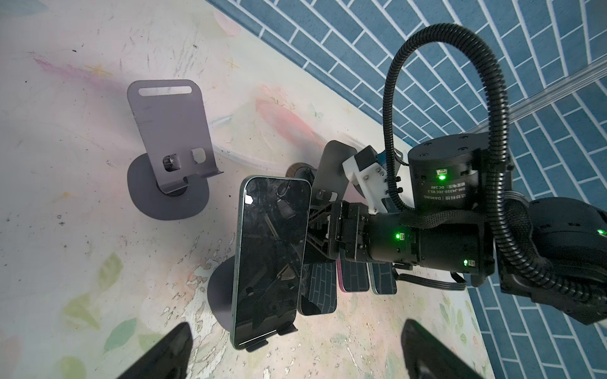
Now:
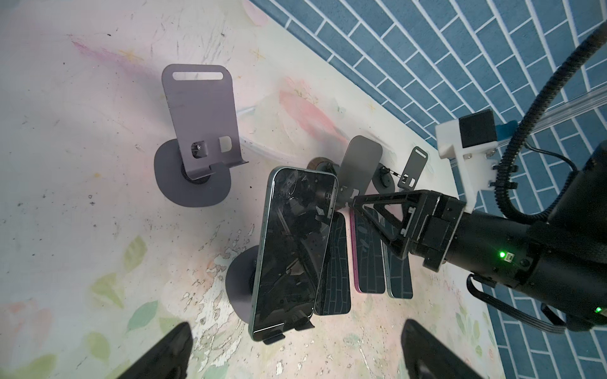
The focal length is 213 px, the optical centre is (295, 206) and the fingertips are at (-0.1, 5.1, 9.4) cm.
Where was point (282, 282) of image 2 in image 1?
[274, 288]
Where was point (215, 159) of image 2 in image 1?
[189, 171]
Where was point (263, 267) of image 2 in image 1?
[245, 275]
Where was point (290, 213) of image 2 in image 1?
[272, 220]
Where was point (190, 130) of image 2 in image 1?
[161, 145]
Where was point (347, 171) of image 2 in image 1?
[324, 175]
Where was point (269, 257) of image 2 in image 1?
[260, 263]
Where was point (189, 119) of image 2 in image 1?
[159, 133]
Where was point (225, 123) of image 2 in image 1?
[196, 135]
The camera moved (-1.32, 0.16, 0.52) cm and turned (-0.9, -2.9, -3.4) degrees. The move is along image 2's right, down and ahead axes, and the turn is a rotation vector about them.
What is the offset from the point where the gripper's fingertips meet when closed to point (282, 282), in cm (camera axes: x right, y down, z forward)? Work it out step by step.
Same point in image 1: (274, 288)
Lens distortion: small
Corrected for the turn = (274, 288) rotated by (0.9, 2.9, 3.4) degrees = (280, 283)
Disparity in x = 280 - 282 = -2 px, too small to triangulate
Depth ~ 18.8 cm
Right of the camera ~ -1.1 cm
Down from the camera ~ 6.2 cm
Offset = (right, down, depth) - fingertips = (-1.1, 6.2, 18.8) - (-0.1, 5.1, 9.4) = (-1.0, 1.1, 9.4) cm
Between the fingers? no
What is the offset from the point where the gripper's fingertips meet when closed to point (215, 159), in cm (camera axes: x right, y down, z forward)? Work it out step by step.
Same point in image 1: (189, 171)
Lens distortion: small
Corrected for the turn = (189, 171) rotated by (0.9, 2.9, 3.4) degrees = (204, 163)
Disparity in x = 204 - 215 = -11 px
Pixels from centre = 204 - 295 = -91 px
Depth = (focal length * move right - pixels from centre * move ahead) / disparity = (213 * (-1.32) - (-91) * 0.52) / (-11) = (-281.16 - (-47.32)) / (-11) = -233.84 / (-11) = 21.3 cm
Right of the camera ~ -8.0 cm
Down from the camera ~ -4.5 cm
Offset = (right, down, depth) - fingertips = (-8.0, -4.5, 21.3) - (-0.1, 5.1, 9.4) = (-7.9, -9.6, 11.9) cm
Between the fingers? no
